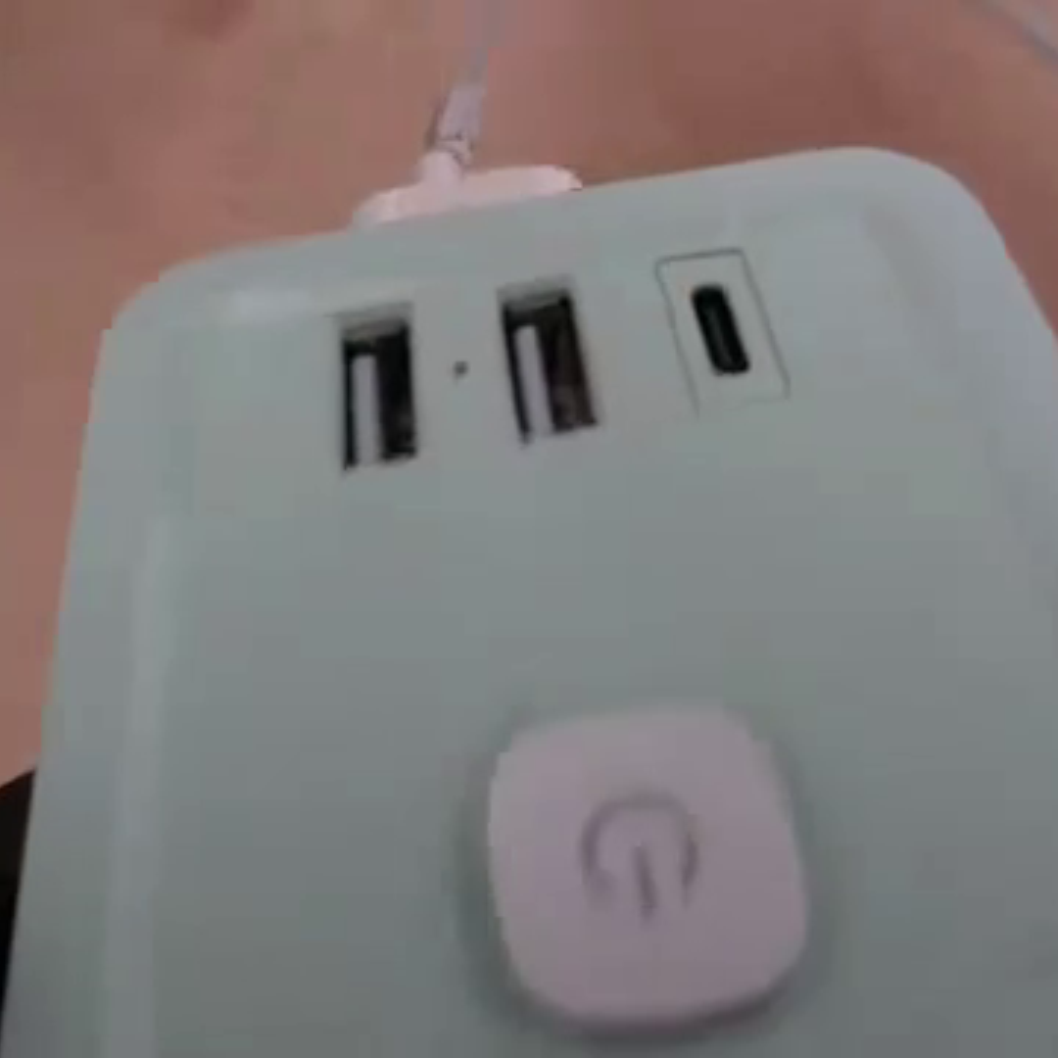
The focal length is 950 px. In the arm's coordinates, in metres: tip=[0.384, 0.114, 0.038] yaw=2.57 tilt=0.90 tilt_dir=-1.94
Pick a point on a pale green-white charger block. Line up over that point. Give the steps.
Pale green-white charger block: at (665, 677)
Going straight down, the gripper lands at: (584, 689)
Error right in the picture ≈ 0.012 m
Error up in the picture ≈ -0.019 m
Picture right, in the arm's axes = (cos(yaw), sin(yaw)) = (cos(2.57), sin(2.57)) = (-0.841, 0.541)
Picture up, in the arm's axes = (-sin(yaw), cos(yaw)) = (-0.541, -0.841)
Move = error right × picture right + error up × picture up = 0.012 × (-0.841, 0.541) + (-0.019) × (-0.541, -0.841) = (0.000, 0.022) m
Target = tip + move = (0.384, 0.114) + (0.000, 0.022) = (0.384, 0.136) m
Distance to move = √(0.000² + 0.022²) = 0.022 m
Lined up already (within 0.02 m)? 0.022 ≥ 0.02, so no
